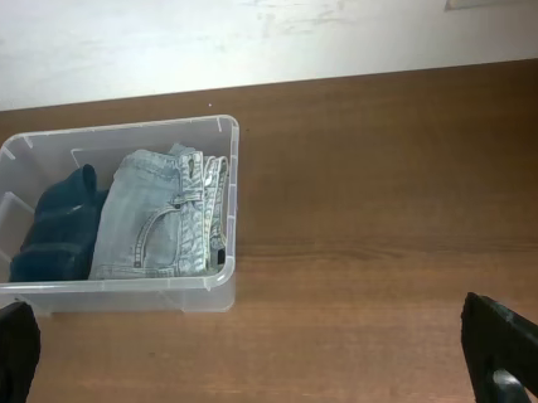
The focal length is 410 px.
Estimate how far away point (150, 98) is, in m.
0.907
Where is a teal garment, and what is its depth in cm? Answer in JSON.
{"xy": [54, 257], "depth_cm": 59.6}
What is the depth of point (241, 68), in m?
0.854
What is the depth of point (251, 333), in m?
0.552
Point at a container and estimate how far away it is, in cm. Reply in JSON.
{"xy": [38, 158], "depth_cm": 70.1}
